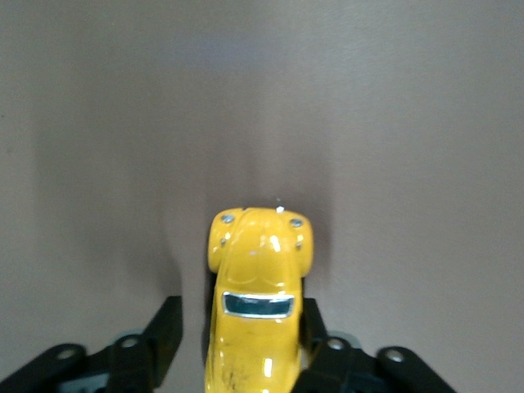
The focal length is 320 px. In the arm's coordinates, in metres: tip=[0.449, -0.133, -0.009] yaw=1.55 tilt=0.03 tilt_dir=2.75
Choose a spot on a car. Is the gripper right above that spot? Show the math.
Car: at (258, 286)
Spot straight below the gripper: (243, 313)
Offset right in the image ~ 0.007 m
Offset up in the image ~ 0.028 m
Image right, in the arm's axes = (cos(yaw), sin(yaw)) = (cos(1.55), sin(1.55)) = (0.021, 1.000)
Image up, in the arm's axes = (-sin(yaw), cos(yaw)) = (-1.000, 0.021)
Move = offset right * image right + offset up * image up = 0.007 * (0.021, 1.000) + 0.028 * (-1.000, 0.021) = (-0.028, 0.008) m
New position = tip + move = (0.449, -0.133) + (-0.028, 0.008) = (0.421, -0.125) m
Distance to move = sqrt((-0.028)**2 + 0.008**2) = 0.029 m
Lined up (within 0.02 m)? 0.029 >= 0.02, so no
